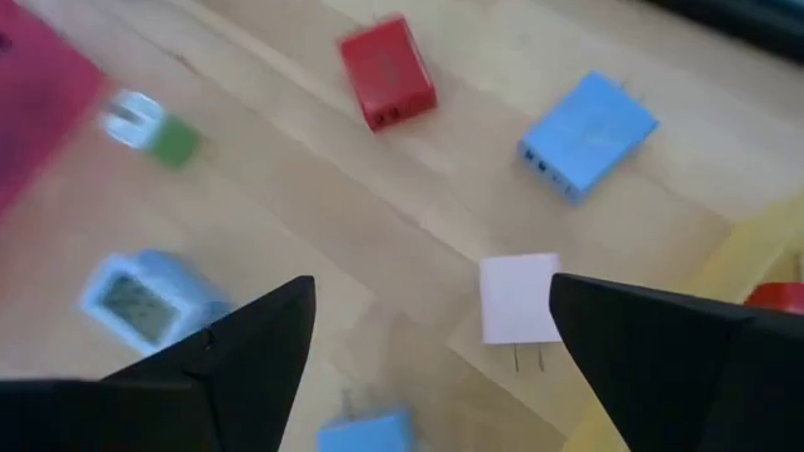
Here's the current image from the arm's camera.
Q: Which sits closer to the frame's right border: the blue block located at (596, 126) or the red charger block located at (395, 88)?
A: The blue block
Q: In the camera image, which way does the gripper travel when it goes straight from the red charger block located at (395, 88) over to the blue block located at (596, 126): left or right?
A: Right
